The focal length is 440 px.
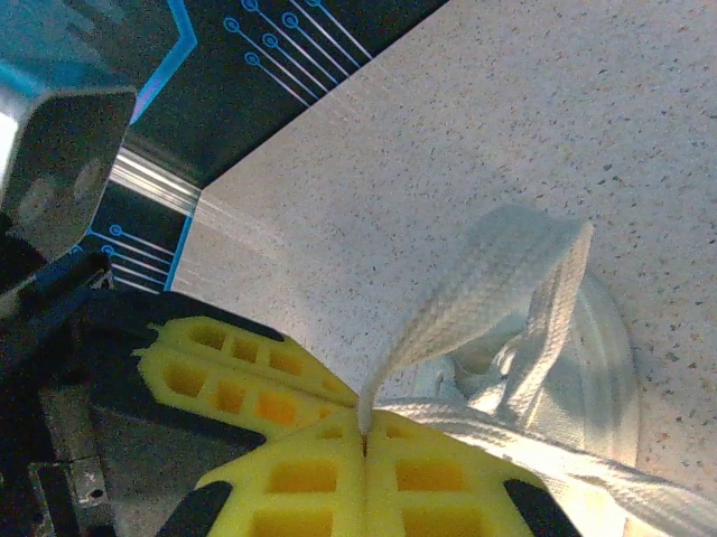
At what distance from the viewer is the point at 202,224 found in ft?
2.211

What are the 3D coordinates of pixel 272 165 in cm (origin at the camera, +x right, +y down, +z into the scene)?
(-11.3, -14.0, 56.6)

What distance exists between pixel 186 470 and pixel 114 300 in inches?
2.05

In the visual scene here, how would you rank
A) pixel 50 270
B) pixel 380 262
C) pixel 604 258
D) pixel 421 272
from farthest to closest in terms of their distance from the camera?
pixel 380 262 > pixel 421 272 > pixel 604 258 > pixel 50 270

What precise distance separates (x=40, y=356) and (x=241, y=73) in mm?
515

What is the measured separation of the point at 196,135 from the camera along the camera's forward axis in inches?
25.19

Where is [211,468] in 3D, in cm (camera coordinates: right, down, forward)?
(-3.2, 4.2, 9.4)

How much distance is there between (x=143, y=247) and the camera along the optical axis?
70.9 cm

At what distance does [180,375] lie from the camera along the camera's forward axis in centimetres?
10.7

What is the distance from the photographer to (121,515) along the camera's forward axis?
9.7cm

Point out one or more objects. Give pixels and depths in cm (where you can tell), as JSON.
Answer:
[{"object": "shoe", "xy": [611, 347], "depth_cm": 17.9}, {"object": "flat lace band", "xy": [482, 291]}]

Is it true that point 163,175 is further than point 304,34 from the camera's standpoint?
Yes

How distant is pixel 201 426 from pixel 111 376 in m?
0.023

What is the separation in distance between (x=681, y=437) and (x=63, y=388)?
0.206 m

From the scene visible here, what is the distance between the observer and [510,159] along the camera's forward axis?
0.284 m

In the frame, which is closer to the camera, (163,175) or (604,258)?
(604,258)

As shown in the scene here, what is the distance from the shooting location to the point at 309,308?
0.381 meters

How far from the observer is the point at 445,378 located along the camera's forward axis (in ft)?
0.645
